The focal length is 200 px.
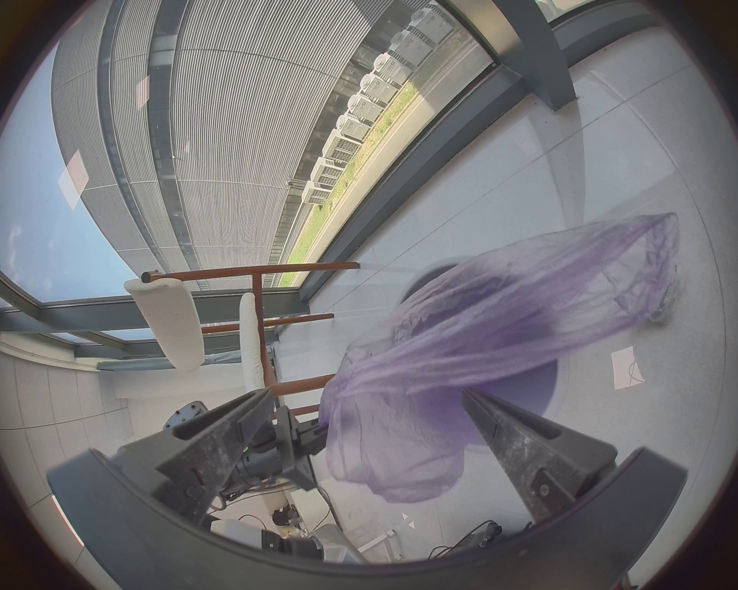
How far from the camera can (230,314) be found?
39.83 inches

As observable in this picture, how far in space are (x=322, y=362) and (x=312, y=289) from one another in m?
0.449

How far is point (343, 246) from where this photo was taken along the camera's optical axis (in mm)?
739

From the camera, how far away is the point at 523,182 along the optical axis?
0.929 feet

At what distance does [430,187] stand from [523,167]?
23.1cm

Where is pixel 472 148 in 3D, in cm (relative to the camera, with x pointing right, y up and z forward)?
(23.6, 33.2, 34.9)

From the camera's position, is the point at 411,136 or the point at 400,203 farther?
the point at 400,203

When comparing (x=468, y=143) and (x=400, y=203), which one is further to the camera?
(x=400, y=203)

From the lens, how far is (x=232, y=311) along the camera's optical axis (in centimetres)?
101.7

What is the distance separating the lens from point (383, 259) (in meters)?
0.634

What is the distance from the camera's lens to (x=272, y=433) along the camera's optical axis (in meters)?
0.179

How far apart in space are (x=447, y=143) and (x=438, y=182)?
100mm

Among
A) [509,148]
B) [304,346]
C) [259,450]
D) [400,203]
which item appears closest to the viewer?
[259,450]

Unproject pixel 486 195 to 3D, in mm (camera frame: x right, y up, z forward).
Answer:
(249, 209, 348)

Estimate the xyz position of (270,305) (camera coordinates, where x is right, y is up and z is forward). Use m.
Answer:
(-0.593, -0.060, 1.139)

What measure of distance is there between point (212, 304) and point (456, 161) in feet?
4.215

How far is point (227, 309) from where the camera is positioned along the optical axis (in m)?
1.001

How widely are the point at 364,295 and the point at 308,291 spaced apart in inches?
19.91

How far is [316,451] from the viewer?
19.3cm

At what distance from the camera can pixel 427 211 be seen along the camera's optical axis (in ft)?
1.567

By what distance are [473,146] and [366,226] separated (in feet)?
1.257

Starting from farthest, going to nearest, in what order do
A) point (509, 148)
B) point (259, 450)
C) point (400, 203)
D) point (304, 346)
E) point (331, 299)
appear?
point (304, 346), point (331, 299), point (400, 203), point (509, 148), point (259, 450)

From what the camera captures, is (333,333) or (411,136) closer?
(411,136)
